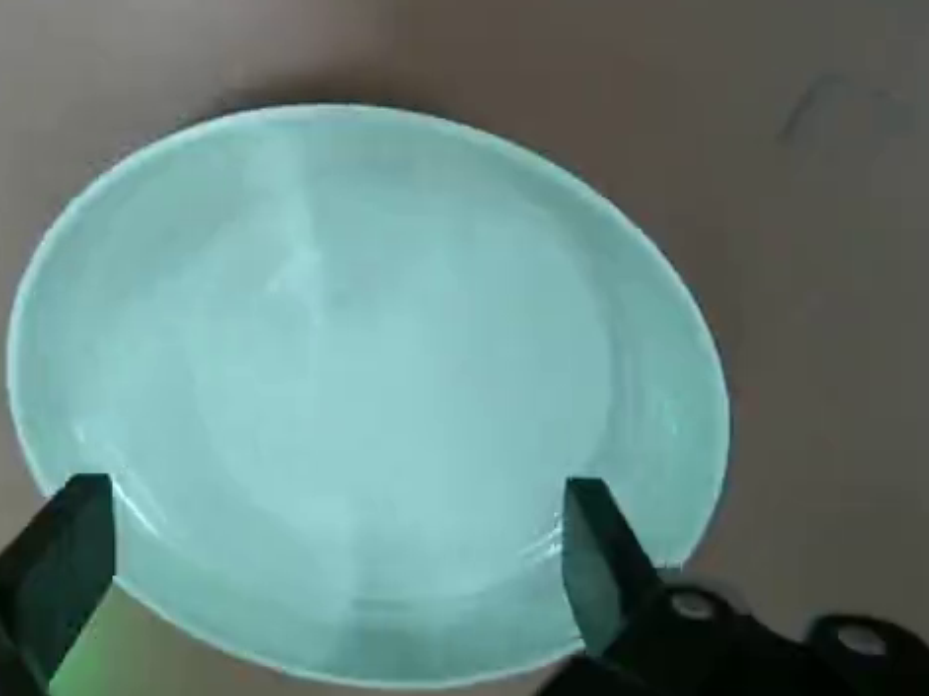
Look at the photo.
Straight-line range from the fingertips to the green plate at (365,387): 6.9 centimeters.
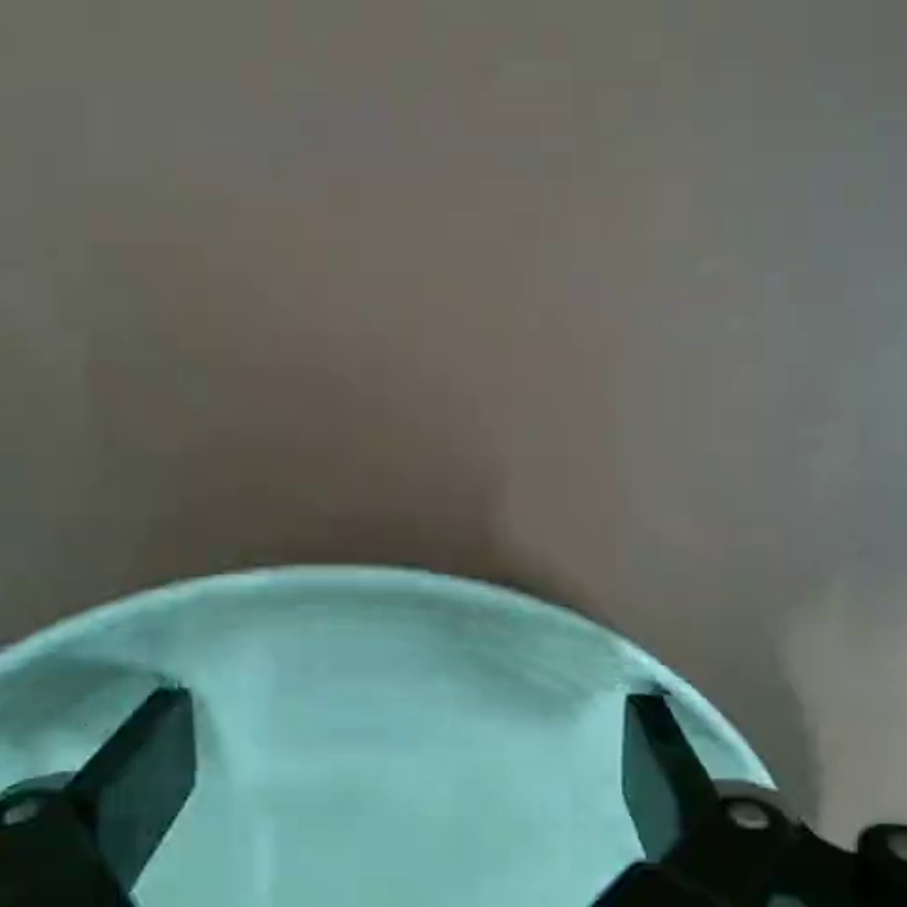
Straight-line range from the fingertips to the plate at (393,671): 1.6 centimeters.
